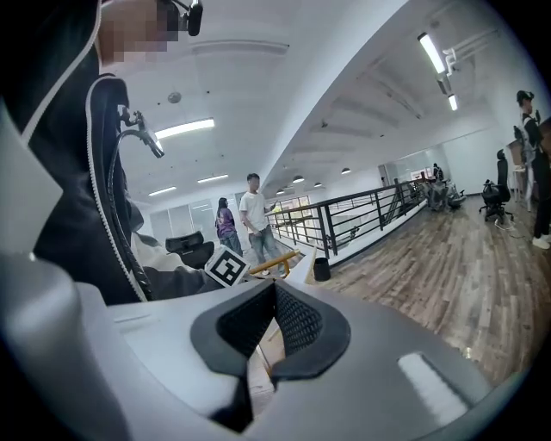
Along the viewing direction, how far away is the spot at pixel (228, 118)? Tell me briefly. About 2.76 m.
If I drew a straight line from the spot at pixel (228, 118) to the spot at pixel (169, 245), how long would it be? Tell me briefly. Roughly 3.28 m in a straight line.
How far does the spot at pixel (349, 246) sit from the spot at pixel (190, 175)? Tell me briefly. 6.30 m or so.
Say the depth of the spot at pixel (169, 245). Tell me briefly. About 0.90 m from the camera.
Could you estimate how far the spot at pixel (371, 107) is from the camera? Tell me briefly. 2.79 m or so.
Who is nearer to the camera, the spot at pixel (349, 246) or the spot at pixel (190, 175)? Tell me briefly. The spot at pixel (349, 246) sits closer.
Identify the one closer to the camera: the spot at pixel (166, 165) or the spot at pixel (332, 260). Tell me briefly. The spot at pixel (332, 260) is in front.
